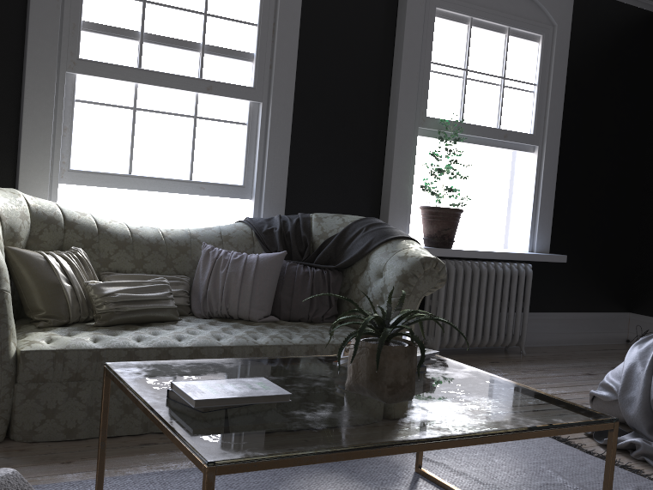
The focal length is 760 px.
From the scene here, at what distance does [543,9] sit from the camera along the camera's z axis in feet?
22.4

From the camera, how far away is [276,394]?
7.54 ft

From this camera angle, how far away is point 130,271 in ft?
15.3

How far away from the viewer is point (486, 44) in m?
6.59

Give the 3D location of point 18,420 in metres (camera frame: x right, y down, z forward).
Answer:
(-1.40, 0.80, 3.55)

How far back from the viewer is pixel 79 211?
4.66 meters

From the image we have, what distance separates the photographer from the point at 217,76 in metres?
5.47

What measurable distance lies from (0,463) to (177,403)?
1.40m

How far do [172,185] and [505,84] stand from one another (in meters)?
3.16

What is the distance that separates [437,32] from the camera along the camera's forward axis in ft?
20.8

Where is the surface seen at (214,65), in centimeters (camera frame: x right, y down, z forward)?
(-79, -128, 546)

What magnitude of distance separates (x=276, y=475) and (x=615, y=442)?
148 cm

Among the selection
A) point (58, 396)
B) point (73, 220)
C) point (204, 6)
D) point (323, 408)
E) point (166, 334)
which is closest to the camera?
point (323, 408)

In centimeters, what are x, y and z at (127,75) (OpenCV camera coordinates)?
(-132, -113, 515)

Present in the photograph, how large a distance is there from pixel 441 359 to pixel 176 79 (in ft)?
9.86

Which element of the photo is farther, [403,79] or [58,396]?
[403,79]

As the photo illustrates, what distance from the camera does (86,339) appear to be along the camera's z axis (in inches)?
149

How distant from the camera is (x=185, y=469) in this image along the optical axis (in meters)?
3.32

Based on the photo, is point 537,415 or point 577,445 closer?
point 537,415

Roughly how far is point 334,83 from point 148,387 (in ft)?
13.1

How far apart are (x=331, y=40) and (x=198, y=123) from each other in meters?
1.29

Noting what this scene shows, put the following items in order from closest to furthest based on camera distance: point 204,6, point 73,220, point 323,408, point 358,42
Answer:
point 323,408, point 73,220, point 204,6, point 358,42
